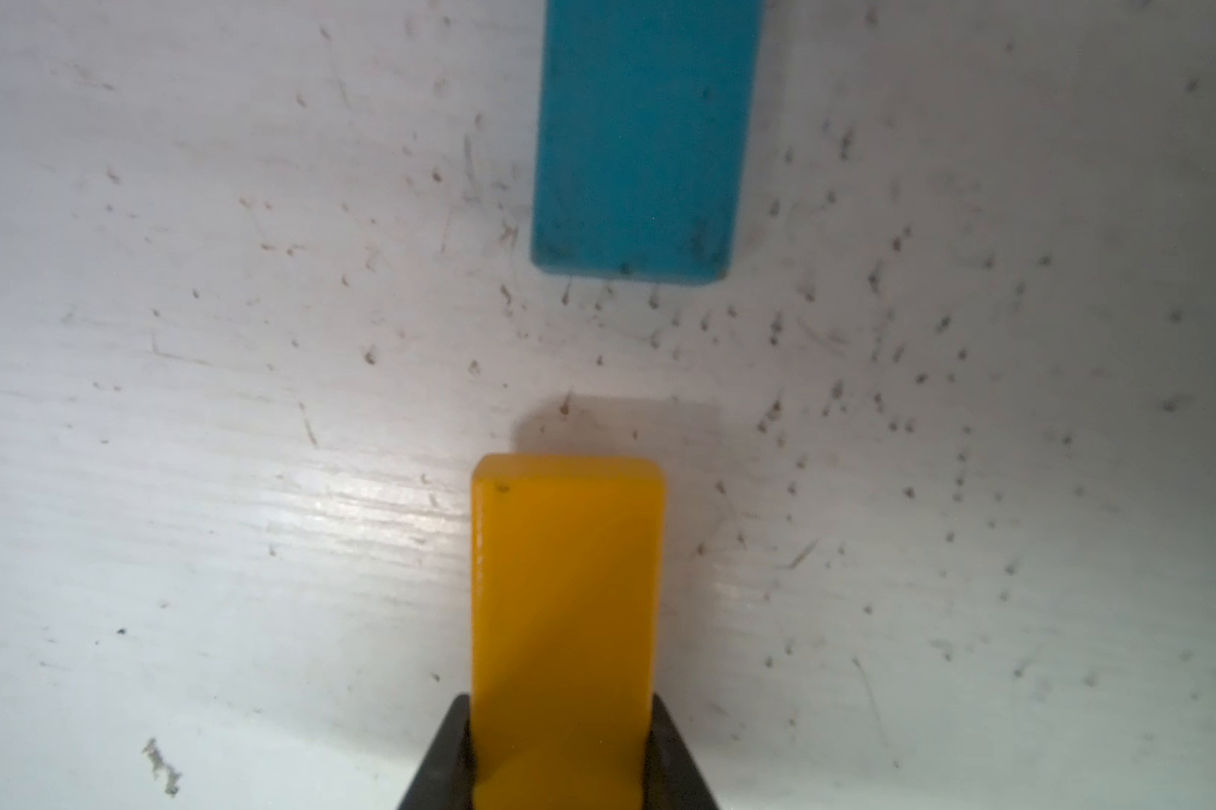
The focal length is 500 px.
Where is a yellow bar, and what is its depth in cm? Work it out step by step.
Location: (567, 516)
Endpoints: (473, 670), (652, 671)
Apparent span = √((652 - 473)² + (671 - 670)²) = 179 px
True span ≈ 2.7 cm
Distance = focal length · true span / apparent span = 500 · 2.7 / 179 = 7.5 cm
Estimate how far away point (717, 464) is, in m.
0.094
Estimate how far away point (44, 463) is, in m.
0.099
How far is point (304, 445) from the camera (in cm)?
9.6
